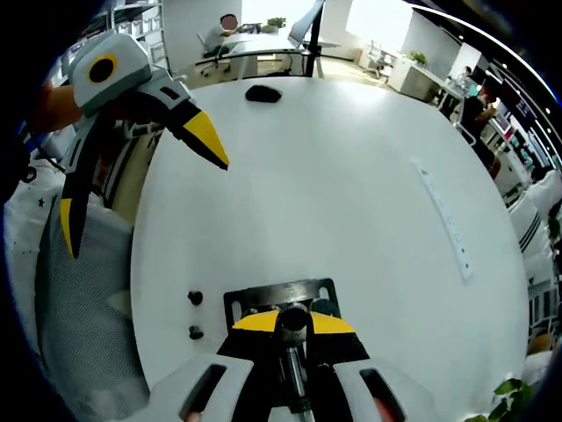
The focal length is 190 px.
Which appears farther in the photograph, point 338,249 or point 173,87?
point 338,249

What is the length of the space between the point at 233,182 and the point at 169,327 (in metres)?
0.237

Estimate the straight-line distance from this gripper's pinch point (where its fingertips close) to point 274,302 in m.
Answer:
0.052

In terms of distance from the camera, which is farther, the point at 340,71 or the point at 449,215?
the point at 340,71

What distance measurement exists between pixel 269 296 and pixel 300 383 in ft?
0.335

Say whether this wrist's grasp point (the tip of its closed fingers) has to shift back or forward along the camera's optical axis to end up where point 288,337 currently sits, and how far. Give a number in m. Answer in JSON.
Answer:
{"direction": "forward", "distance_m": 0.032}

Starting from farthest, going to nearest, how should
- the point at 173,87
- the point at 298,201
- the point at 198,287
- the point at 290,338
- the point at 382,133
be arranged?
the point at 382,133 → the point at 298,201 → the point at 198,287 → the point at 290,338 → the point at 173,87

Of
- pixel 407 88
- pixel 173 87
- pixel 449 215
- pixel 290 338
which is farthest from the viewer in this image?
pixel 407 88

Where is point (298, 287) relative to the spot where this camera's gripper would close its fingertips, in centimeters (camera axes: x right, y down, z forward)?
(0.4, 0.1, 5.6)

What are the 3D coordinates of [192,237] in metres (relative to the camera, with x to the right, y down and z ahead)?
(-0.137, 0.017, 0.238)

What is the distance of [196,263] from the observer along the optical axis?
224mm

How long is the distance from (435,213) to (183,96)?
17.15 inches

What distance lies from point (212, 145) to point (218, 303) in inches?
7.13

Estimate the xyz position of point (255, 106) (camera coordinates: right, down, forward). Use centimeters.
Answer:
(-8.4, -29.4, 39.0)

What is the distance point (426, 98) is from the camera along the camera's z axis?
98.29 inches

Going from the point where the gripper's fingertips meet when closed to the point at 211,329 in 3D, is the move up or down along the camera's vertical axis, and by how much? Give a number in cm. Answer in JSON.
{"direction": "down", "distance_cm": 6.6}

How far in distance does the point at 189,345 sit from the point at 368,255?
0.896 ft

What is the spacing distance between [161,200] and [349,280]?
0.321m

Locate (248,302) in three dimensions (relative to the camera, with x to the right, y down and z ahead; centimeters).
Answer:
(-4.1, 7.6, 17.0)

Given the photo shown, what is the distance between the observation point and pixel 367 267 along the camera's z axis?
0.241 meters

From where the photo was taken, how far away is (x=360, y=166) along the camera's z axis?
32.3cm

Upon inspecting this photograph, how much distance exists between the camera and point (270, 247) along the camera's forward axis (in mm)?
243

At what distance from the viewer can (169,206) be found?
0.840ft

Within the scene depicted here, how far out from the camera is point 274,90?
15.36 inches

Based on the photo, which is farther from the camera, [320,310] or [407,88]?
[407,88]

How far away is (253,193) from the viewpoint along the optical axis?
0.276 meters

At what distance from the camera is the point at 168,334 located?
0.177 m
